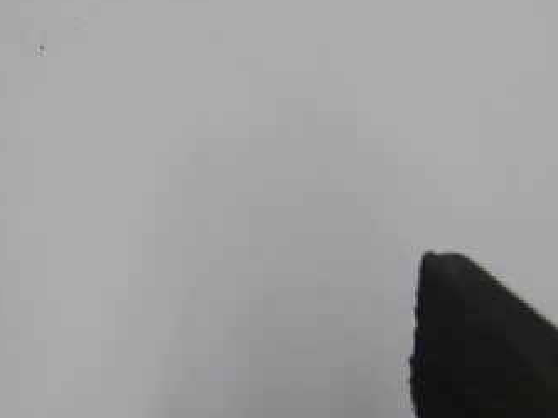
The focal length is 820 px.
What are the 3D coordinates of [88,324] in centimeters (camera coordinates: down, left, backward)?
(5.1, 8.5, -36.7)

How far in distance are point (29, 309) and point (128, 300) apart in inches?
1.75

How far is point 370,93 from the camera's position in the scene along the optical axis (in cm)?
44.5

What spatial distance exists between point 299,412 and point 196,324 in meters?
0.058

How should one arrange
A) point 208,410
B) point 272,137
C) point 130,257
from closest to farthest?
point 208,410 < point 130,257 < point 272,137

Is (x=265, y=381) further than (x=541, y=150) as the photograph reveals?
No

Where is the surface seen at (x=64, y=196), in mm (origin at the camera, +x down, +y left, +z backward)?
(-6, 105, -400)

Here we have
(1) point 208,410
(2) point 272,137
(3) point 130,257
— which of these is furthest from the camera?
(2) point 272,137

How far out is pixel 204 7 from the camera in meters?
0.473

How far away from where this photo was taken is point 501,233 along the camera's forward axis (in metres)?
0.406

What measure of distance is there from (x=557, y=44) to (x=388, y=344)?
0.686 feet

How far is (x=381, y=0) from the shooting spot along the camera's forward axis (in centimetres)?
48.3

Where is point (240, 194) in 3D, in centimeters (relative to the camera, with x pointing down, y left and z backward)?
(-0.7, 1.9, -40.7)

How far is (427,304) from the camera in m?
0.116

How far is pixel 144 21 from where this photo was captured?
465 millimetres

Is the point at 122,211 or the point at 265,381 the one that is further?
the point at 122,211

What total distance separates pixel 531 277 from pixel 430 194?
59mm

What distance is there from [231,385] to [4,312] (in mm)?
107

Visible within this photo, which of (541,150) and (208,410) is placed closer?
(208,410)

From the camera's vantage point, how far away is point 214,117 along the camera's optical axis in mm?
431

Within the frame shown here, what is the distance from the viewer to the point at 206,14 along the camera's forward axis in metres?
0.470

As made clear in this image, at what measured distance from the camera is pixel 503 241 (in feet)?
1.322

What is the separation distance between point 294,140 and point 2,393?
0.185 m
